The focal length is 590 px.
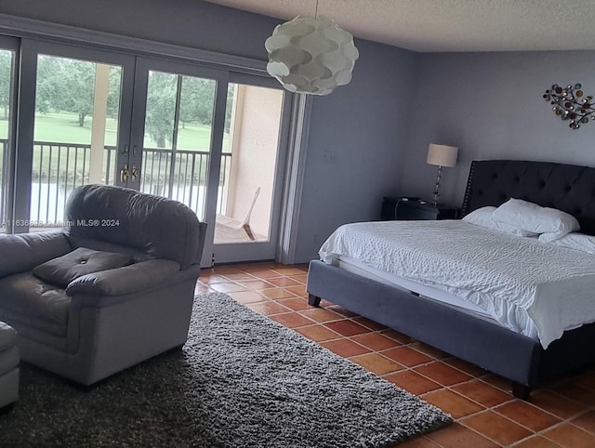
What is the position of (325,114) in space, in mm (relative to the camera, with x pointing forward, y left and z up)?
(5914, -285, 1097)

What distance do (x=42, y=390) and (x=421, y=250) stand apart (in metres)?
2.47

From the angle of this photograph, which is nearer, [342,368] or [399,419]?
[399,419]

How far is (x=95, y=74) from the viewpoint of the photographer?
4.63 meters

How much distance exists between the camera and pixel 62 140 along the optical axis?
4.60 meters

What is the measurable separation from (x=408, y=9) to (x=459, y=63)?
202 cm

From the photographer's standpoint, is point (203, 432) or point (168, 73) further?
point (168, 73)

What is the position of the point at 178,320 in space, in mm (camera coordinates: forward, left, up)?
(3428, 690, -560)

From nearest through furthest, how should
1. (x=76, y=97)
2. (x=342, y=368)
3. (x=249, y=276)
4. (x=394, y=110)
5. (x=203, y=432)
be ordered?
(x=203, y=432) < (x=342, y=368) < (x=76, y=97) < (x=249, y=276) < (x=394, y=110)

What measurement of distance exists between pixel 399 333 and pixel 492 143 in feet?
8.06

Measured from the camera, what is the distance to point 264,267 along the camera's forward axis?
5.87 meters

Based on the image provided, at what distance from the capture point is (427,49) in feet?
20.4

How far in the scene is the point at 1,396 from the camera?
2.55 m

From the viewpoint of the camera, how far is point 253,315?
14.1ft

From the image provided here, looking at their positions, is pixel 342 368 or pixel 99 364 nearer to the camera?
pixel 99 364

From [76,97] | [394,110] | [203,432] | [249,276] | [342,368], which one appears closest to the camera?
[203,432]

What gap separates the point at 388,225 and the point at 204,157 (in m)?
1.81

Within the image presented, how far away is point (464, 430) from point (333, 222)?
351 centimetres

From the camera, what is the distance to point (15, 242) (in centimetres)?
335

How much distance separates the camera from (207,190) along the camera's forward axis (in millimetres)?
5426

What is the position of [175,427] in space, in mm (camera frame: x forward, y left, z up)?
(2664, 553, -919)

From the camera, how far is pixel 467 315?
12.1 ft

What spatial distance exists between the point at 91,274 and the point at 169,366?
718 mm
